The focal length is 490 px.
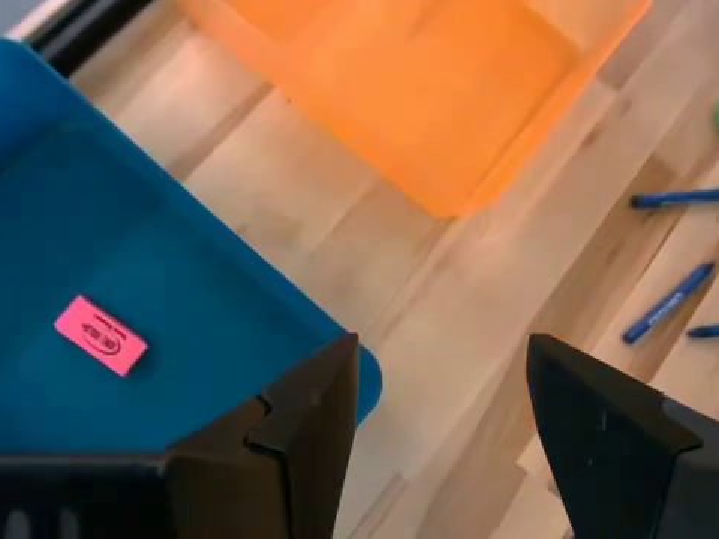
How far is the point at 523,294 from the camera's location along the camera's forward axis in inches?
12.02

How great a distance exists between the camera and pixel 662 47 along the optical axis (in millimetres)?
339

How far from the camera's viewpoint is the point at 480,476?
0.938ft

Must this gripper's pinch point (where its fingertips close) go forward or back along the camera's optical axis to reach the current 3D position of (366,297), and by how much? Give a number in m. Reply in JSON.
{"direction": "forward", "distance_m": 0.194}

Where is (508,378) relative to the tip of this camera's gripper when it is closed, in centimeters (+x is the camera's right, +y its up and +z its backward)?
(7.3, -4.8, -18.8)

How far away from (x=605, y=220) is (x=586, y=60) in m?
0.118

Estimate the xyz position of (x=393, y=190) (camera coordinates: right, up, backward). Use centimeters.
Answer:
(2.2, 5.1, -31.3)

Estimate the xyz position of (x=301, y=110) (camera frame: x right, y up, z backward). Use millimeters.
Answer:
(-36, 102, -316)

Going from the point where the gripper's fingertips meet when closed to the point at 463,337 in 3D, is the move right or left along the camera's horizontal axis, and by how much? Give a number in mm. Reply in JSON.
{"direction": "right", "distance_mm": 44}

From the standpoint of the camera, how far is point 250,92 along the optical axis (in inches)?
12.61

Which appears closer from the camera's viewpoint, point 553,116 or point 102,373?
point 102,373

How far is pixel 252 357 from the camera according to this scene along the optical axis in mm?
293

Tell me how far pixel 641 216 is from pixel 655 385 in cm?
11.5

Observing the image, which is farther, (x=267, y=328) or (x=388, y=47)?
(x=388, y=47)

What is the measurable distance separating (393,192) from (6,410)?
0.826ft

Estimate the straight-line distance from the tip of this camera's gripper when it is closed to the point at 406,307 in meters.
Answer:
0.194

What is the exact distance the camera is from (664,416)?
64 mm

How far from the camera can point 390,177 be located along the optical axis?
0.309m

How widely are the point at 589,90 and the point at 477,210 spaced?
0.125 m

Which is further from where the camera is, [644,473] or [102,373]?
[102,373]

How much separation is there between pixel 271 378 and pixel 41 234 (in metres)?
0.158

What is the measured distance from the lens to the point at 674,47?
339mm

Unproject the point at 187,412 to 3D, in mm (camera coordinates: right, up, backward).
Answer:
(-97, -82, -287)

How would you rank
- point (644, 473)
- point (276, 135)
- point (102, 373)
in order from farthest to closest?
point (276, 135) → point (102, 373) → point (644, 473)

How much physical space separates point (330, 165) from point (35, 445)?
230 millimetres

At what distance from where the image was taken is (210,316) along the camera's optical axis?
296 millimetres

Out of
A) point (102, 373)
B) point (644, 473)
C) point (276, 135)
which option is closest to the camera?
point (644, 473)
